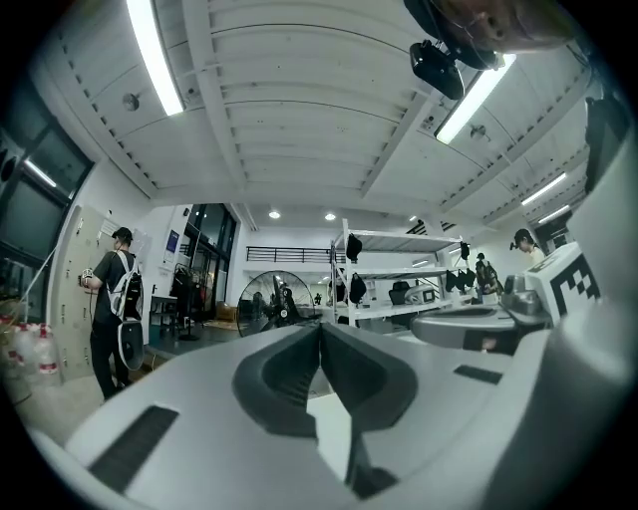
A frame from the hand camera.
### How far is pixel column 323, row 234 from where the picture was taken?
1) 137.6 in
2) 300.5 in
2

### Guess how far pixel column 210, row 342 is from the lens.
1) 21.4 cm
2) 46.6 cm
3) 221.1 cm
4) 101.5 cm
3

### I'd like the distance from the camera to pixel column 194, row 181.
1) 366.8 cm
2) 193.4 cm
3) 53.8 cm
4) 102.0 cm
2

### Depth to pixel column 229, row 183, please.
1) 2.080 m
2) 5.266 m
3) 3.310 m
1

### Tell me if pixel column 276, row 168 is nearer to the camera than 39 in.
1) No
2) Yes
1

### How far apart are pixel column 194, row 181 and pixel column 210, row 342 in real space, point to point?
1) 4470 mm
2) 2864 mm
2

